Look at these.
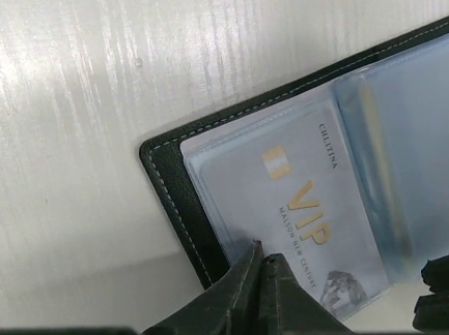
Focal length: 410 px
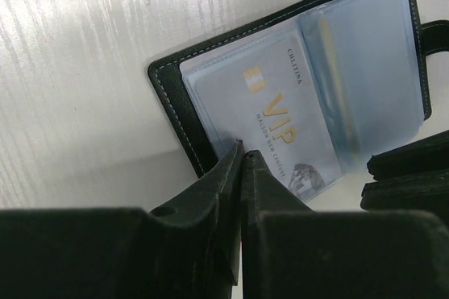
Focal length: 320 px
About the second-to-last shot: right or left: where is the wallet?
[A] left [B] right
B
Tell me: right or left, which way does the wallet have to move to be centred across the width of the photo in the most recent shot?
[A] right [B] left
B
